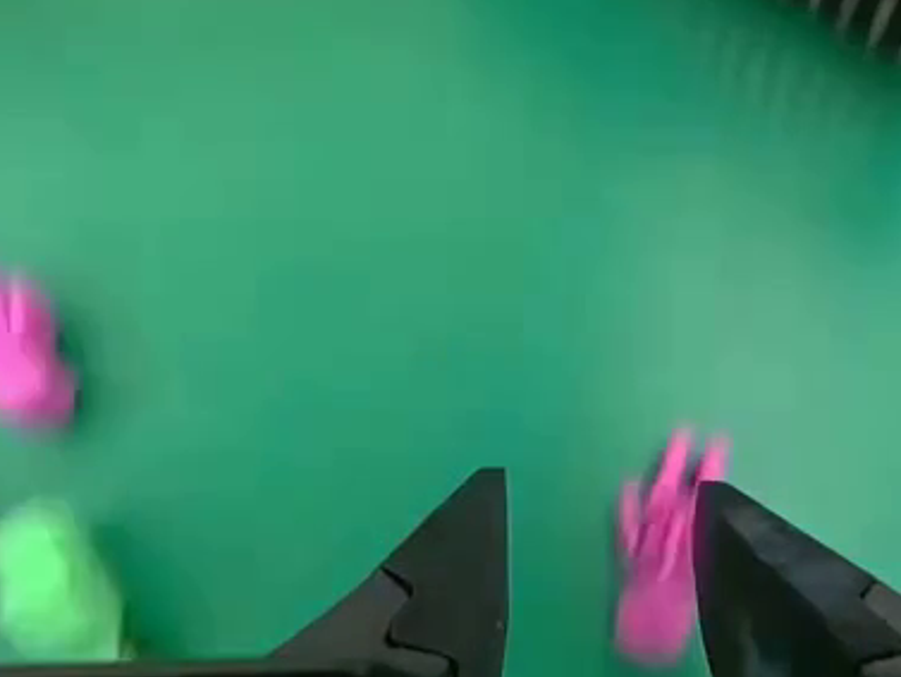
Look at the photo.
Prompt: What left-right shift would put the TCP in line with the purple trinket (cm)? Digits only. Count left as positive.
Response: -1.2

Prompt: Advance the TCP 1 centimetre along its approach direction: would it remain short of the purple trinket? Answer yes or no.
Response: Yes.

